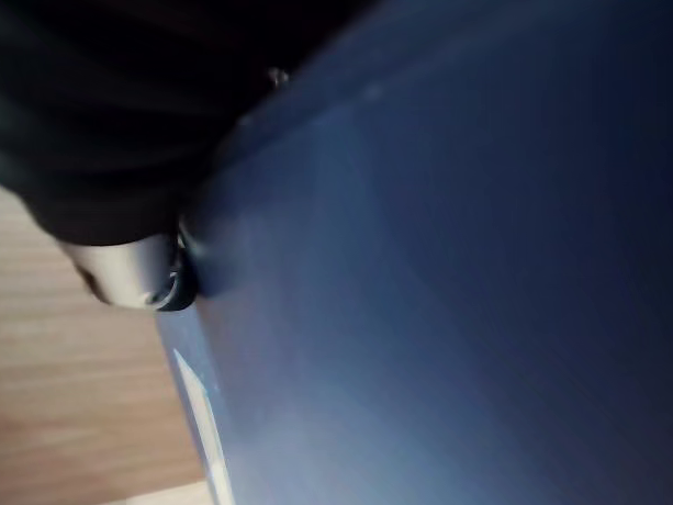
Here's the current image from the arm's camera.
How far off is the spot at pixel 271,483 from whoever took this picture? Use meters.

0.091 m

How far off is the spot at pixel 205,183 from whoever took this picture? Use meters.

0.079 m

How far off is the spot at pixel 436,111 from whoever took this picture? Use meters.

0.037 m

